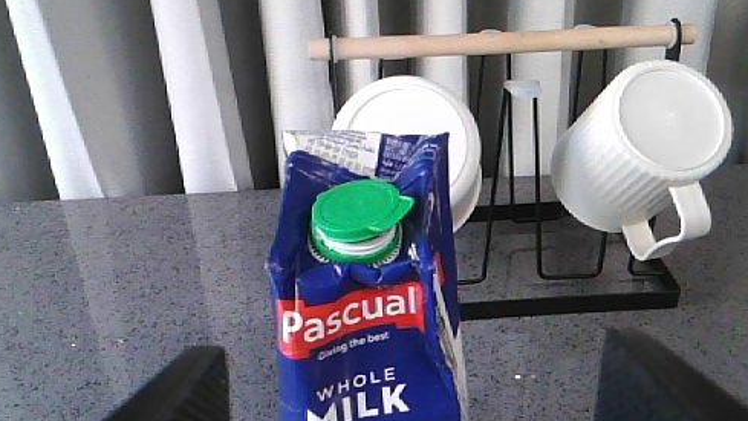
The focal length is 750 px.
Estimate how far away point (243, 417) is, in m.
0.429
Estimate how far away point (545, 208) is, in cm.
60.9
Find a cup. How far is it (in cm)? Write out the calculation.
Position in the image: (655, 132)
Opposite edges: (594, 226), (719, 92)
Apparent size = sqrt((719 - 594)**2 + (226 - 92)**2) = 183 px
True size ~ 11.2 cm
Distance from the camera = focal length * true size / apparent size = 750 * 11.2 / 183 = 45.9 cm
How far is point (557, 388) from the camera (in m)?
0.444
